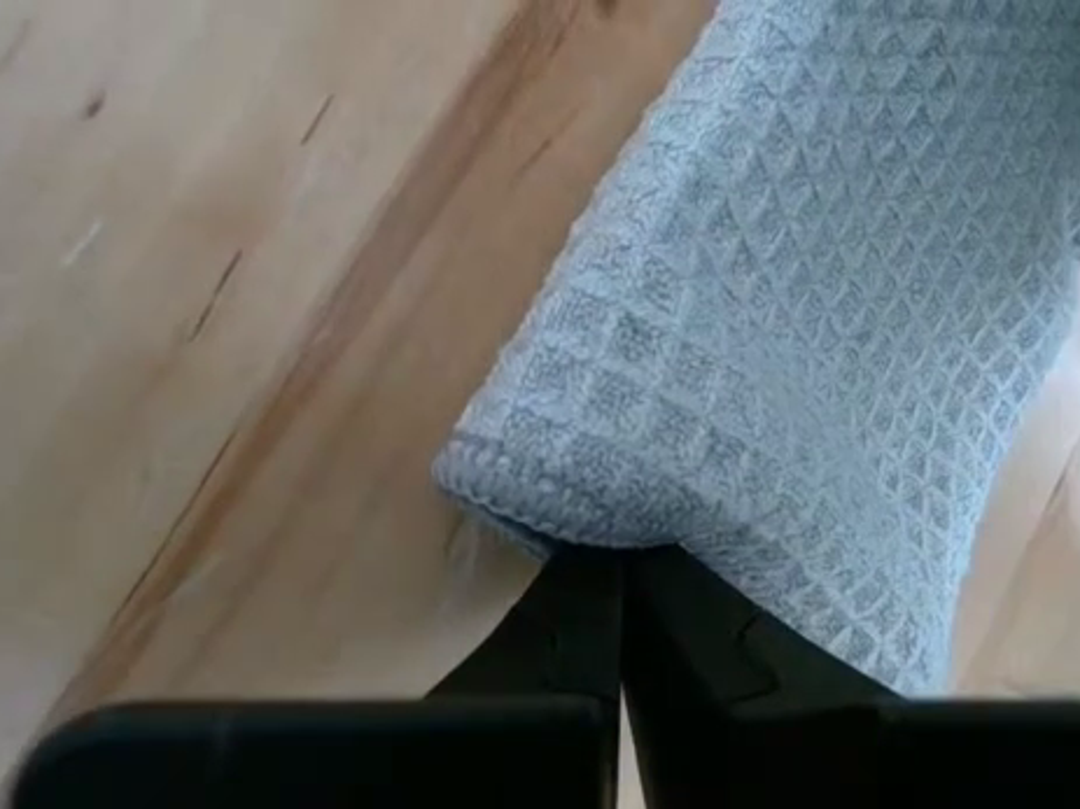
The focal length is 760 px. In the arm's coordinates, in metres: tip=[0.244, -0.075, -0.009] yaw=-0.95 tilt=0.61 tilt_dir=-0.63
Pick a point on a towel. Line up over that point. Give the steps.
Towel: pixel (579, 518)
Where the gripper would land: (604, 554)
Gap right in the picture ≈ -0.016 m
Gap up in the picture ≈ 0.012 m
Picture right, in the arm's axes = (cos(yaw), sin(yaw)) = (cos(-0.95), sin(-0.95)) = (0.582, -0.813)
Picture up, in the arm's axes = (-sin(yaw), cos(yaw)) = (0.813, 0.582)
Move = gap right · picture right + gap up · picture up = -0.016 · (0.582, -0.813) + 0.012 · (0.813, 0.582) = (0.000, 0.020) m
Goal = tip + move = (0.244, -0.075) + (0.000, 0.020) = (0.244, -0.055) m
Distance to move = √(0.000² + 0.020²) = 0.02000 m
Lined up to begin with (within 0.02 m)? 0.02000 ≥ 0.02, so no
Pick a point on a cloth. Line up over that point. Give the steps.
Cloth: pixel (845, 278)
Where the gripper would land: (604, 554)
Gap right in the picture ≈ 0.036 m
Gap up in the picture ≈ 0.040 m
Picture right, in the arm's axes = (cos(yaw), sin(yaw)) = (cos(-0.95), sin(-0.95)) = (0.582, -0.813)
Picture up, in the arm's axes = (-sin(yaw), cos(yaw)) = (0.813, 0.582)
Move = gap right · picture right + gap up · picture up = 0.036 · (0.582, -0.813) + 0.040 · (0.813, 0.582) = (0.053, -0.006) m
Goal = tip + move = (0.244, -0.075) + (0.053, -0.006) = (0.297, -0.081) m
Distance to move = √(0.053² + (-0.006)²) = 0.053 m
Lined up to begin with (within 0.02 m)? 0.053 ≥ 0.02, so no
